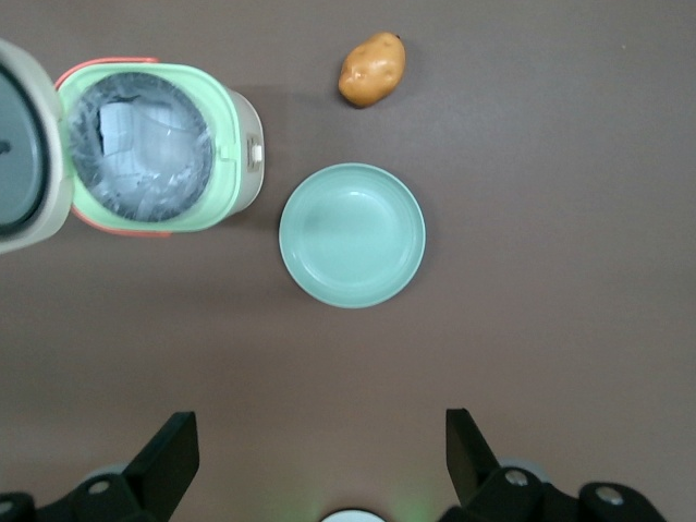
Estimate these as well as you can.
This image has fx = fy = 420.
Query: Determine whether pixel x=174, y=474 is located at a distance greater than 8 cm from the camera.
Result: yes
